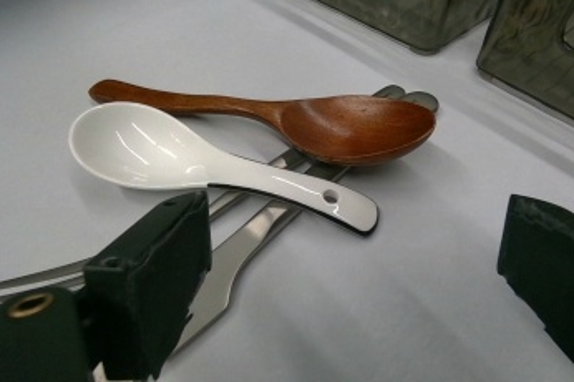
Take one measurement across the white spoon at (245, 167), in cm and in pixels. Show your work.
True size ≈ 12.1 cm
Opposite edges: (70, 132), (351, 189)
Size in pixels = √((351 - 70)² + (189 - 132)²) = 287 px
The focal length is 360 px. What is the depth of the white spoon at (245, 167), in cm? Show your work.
Depth = focal length × true size / size in pixels = 360 × 12.1 / 287 = 15.2 cm
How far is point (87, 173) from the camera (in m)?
0.17
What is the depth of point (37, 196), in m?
0.16
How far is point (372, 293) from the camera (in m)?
0.13
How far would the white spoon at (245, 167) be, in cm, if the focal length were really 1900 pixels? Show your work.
Depth = focal length × true size / size in pixels = 1900 × 12.1 / 287 = 80.1 cm
